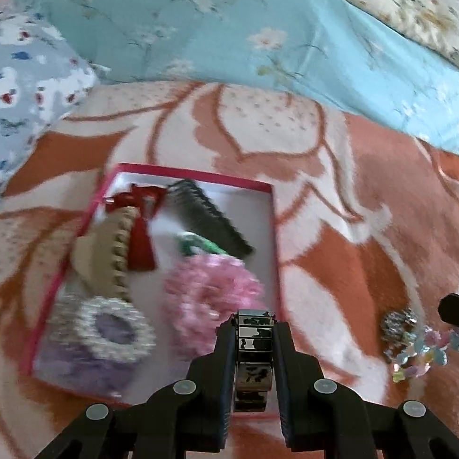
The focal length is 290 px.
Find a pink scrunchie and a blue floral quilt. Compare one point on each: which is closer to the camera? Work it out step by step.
Pink scrunchie: at (206, 287), depth ~ 25.9 cm
Blue floral quilt: at (222, 8), depth ~ 39.1 cm
Comparison: 25.9 < 39.1
Closer: pink scrunchie
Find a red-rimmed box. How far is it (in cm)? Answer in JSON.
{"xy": [245, 202], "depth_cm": 40.1}
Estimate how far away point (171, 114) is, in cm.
46.9
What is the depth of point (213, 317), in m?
0.24
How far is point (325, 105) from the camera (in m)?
0.53
